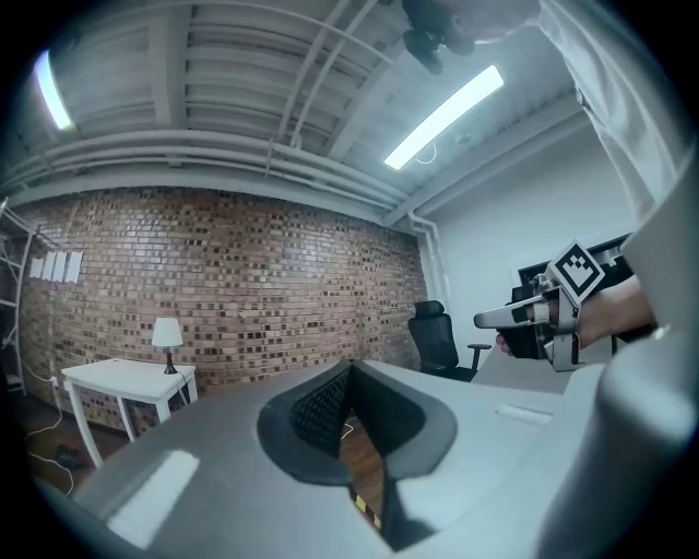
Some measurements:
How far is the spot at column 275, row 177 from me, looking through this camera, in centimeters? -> 167 cm.
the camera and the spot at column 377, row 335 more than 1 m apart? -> Yes.
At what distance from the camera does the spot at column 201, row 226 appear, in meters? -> 1.16 m.
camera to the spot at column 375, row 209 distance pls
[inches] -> 96 in.
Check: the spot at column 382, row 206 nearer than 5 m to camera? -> Yes.
